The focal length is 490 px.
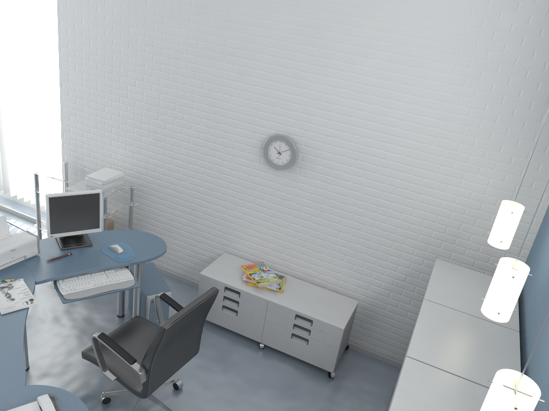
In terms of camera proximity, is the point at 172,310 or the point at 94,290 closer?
the point at 94,290

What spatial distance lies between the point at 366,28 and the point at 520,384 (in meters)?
2.55

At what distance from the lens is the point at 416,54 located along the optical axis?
3.24 metres

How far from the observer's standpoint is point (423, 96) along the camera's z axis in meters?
3.30

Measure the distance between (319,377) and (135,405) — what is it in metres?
1.39

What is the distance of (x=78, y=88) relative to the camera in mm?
4492

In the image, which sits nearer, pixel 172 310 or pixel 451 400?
pixel 451 400

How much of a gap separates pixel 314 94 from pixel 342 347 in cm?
195

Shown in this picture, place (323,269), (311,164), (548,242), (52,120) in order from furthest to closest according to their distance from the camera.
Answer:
(52,120) → (323,269) → (311,164) → (548,242)

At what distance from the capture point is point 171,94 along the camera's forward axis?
4.10 meters

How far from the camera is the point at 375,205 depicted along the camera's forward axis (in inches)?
145

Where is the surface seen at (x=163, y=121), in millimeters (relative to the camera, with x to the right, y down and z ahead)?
(-948, -717, 4227)

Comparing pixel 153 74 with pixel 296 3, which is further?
pixel 153 74

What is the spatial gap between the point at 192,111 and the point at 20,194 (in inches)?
101

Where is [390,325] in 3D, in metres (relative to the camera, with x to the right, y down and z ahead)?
(0.93, 0.97, 3.96)

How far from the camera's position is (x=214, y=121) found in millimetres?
4018

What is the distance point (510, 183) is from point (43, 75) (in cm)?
419

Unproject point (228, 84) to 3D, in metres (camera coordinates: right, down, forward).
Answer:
(-0.36, -0.95, 3.86)

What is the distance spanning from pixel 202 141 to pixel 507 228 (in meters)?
2.44

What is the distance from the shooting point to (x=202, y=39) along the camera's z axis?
3.83m

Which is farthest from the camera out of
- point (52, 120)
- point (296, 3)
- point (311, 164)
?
point (52, 120)

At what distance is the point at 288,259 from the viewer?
13.6 feet

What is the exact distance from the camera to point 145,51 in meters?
4.08
